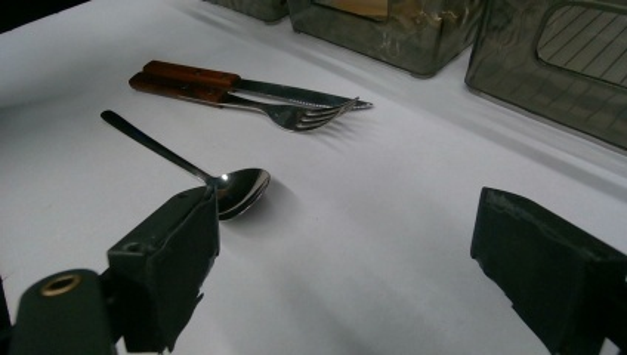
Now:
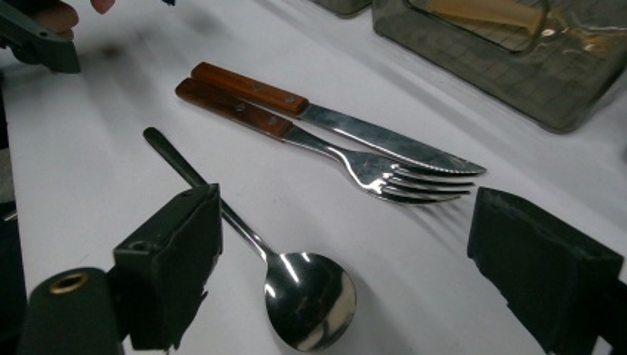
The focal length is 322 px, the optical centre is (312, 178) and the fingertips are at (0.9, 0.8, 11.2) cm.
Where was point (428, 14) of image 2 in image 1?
[325, 6]
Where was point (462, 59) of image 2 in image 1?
[353, 37]
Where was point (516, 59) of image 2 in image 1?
[383, 27]
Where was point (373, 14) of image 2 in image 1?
[290, 17]
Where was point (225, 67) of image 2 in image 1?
[171, 61]
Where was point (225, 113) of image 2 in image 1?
[172, 93]
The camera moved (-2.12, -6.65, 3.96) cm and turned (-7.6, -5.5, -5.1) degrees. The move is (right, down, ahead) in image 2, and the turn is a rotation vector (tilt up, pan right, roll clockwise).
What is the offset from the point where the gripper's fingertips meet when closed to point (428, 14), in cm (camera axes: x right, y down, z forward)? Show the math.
Same point in image 1: (325, 6)
Lens distortion: small
With the camera's turn undone = (325, 6) rotated by (7.6, 5.5, 5.1) degrees = (378, -52)
Disparity in y = -52 - 14 = -66 px
Pixels from centre = -52 - 178 = -230 px
Depth = (focal length * move down - pixels from centre * move ahead) / disparity = (322 * (-6.65) - (-230) * 3.96) / (-66) = (-2141.3 - (-910.8)) / (-66) = -1230.5 / (-66) = 18.6 cm
Right of the camera = (x - centre x) * depth / focal length = (428 - 312) * 18.6 / 322 = 6.7 cm
Down from the camera = (y - centre y) * depth / focal length = (14 - 178) * 18.6 / 322 = -9.5 cm
Offset = (right, down, depth) - fingertips = (6.7, -9.5, 18.6) - (0.9, 0.8, 11.2) = (5.8, -10.3, 7.4) cm
Between the fingers? no
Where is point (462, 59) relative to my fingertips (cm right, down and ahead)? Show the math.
Same point in image 1: (353, 37)
Lens distortion: small
With the camera's turn undone = (353, 37) rotated by (7.6, 5.5, 5.1) degrees = (405, -15)
Disparity in y = -15 - 59 = -74 px
Pixels from centre = -15 - 178 = -193 px
Depth = (focal length * move down - pixels from centre * move ahead) / disparity = (322 * (-6.65) - (-193) * 3.96) / (-74) = (-2141.3 - (-764.28)) / (-74) = -1377.02 / (-74) = 18.6 cm
Right of the camera = (x - centre x) * depth / focal length = (462 - 312) * 18.6 / 322 = 8.7 cm
Down from the camera = (y - centre y) * depth / focal length = (59 - 178) * 18.6 / 322 = -6.9 cm
Offset = (right, down, depth) - fingertips = (8.7, -6.9, 18.6) - (0.9, 0.8, 11.2) = (7.8, -7.7, 7.4) cm
Between the fingers? no
